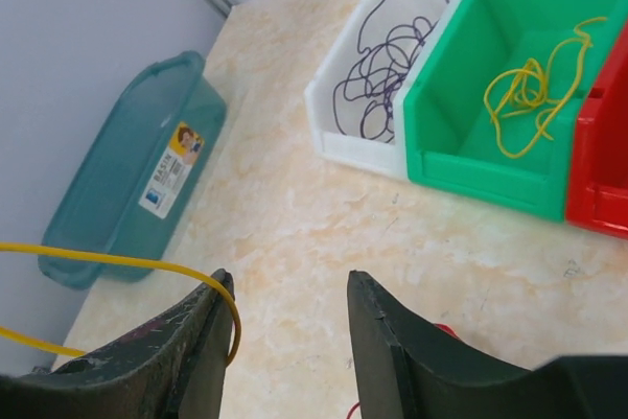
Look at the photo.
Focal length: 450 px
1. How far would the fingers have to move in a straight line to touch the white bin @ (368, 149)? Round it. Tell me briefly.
Close to 10 inches.
